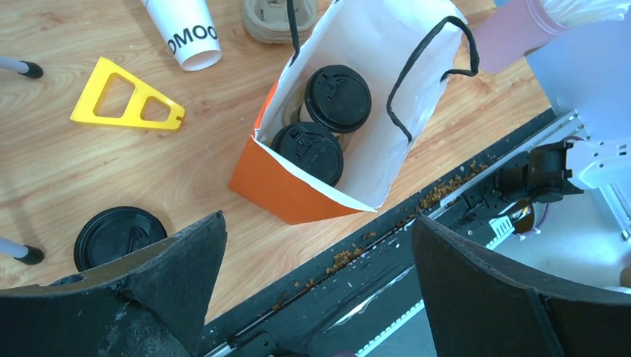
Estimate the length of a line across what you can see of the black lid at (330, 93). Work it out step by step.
True size ~ 8.8 cm
Edge pixels: (308, 81), (369, 115)
Size in the image = sqrt((369 - 308)**2 + (115 - 81)**2) = 70 px
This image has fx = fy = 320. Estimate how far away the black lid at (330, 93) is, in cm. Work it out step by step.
Depth = focal length * true size / size in the image = 320 * 8.8 / 70 = 40.2 cm
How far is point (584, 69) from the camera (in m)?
0.696
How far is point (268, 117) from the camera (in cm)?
24.9
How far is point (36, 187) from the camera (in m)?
0.391
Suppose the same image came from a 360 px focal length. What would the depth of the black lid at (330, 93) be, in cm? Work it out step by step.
Depth = focal length * true size / size in the image = 360 * 8.8 / 70 = 45.3 cm
